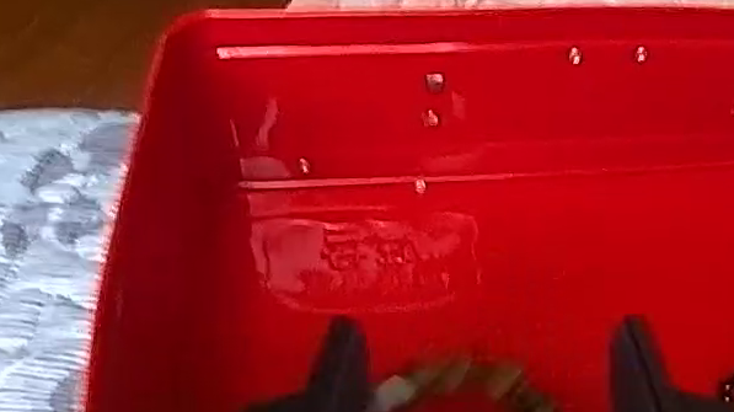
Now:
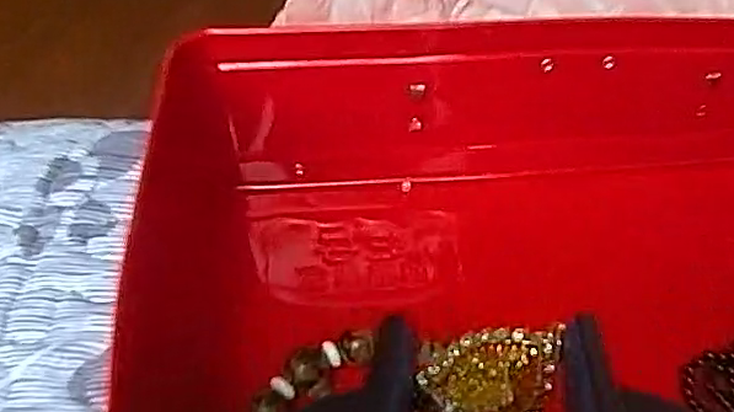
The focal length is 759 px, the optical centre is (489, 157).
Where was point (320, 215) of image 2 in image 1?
[326, 216]
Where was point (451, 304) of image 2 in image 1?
[468, 312]
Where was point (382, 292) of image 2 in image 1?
[393, 298]
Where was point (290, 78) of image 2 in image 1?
[295, 65]
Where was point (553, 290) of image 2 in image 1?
[577, 299]
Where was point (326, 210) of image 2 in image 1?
[333, 210]
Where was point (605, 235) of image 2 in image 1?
[634, 240]
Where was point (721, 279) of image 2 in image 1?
out of view
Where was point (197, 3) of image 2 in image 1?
out of view
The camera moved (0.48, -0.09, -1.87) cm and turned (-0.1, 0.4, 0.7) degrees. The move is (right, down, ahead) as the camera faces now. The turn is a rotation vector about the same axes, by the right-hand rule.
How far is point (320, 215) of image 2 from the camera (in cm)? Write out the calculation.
Match in image 1: (326, 216)
Lens distortion: small
Without the rotation = (326, 216) rotated by (0.1, -0.4, -0.7) degrees = (321, 217)
Shift in y = 217 - 215 = 2 px, too small to triangulate
Estimated depth: about 24.3 cm
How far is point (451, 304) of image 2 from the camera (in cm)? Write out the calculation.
Match in image 1: (468, 312)
Lens distortion: small
Without the rotation = (468, 312) rotated by (0.1, -0.4, -0.7) degrees = (465, 311)
Shift in x = 465 - 451 = 14 px
Pixels from centre = 465 - 489 = -24 px
Depth = (focal length * move right - pixels from centre * move ahead) / shift = (759 * 0.48 - (-24) * (-1.87)) / 14 = (364.32 - 44.88) / 14 = 319.44 / 14 = 22.8 cm
